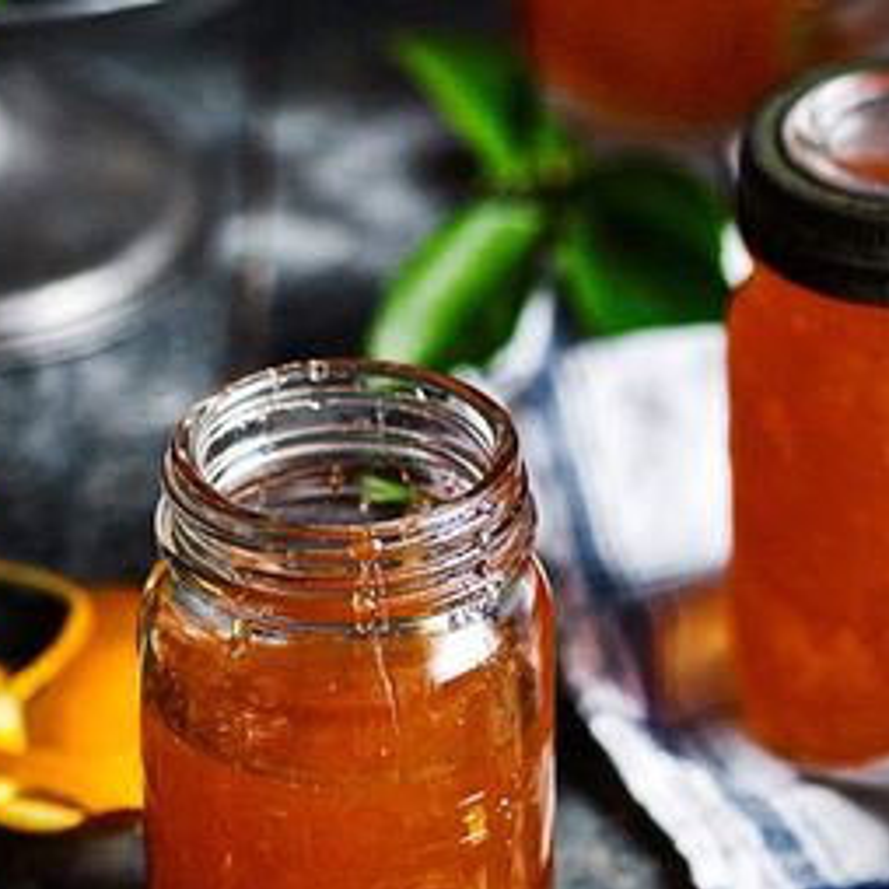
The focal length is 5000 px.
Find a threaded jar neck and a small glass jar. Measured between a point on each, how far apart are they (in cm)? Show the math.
Threaded jar neck: pixel (348, 495), depth ≈ 94.5 cm
Small glass jar: pixel (348, 740), depth ≈ 90.7 cm
Offset across the image ≈ 4.6 cm
Depth offset = 94.5 − 90.7 = 3.8 cm
Total distance = √(offset across the image² + depth offset²) = √(4.6² + 3.8²) = 6.0 cm
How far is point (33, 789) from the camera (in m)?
1.020
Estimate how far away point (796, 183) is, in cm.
97.3
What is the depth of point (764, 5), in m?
1.214
